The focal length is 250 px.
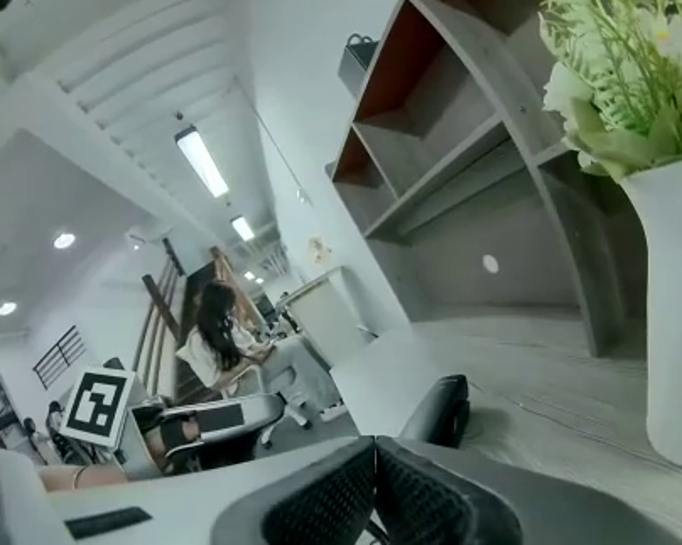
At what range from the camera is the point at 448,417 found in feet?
0.83

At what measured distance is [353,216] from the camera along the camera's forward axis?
0.83 metres

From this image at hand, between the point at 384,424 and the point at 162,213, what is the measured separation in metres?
3.32

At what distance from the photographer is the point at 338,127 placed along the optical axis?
91.3 cm

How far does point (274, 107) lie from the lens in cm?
144.2

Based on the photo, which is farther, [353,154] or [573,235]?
[353,154]

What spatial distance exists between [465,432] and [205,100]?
2.71 meters

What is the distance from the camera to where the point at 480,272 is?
0.60m

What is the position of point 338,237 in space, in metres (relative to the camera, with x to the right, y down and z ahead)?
(-0.018, -0.228, 1.657)

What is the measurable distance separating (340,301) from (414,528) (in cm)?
150.2

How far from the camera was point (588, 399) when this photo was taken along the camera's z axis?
187mm

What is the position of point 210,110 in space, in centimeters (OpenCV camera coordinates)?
(-117.7, -144.8, 205.5)

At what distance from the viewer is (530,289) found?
1.499 feet

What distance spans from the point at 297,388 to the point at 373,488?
1497mm

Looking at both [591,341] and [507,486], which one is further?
[591,341]

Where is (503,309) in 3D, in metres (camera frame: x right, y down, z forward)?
(0.385, 0.080, 0.525)

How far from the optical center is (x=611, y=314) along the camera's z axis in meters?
0.23

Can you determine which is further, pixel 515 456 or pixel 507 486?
pixel 515 456

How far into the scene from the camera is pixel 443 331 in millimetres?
611

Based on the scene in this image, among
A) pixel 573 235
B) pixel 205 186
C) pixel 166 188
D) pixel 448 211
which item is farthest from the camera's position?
pixel 205 186

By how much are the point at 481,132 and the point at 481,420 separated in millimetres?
374

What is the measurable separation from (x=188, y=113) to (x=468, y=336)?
262.9 centimetres

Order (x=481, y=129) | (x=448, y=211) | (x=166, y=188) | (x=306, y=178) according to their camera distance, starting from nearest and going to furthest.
(x=481, y=129) → (x=448, y=211) → (x=306, y=178) → (x=166, y=188)
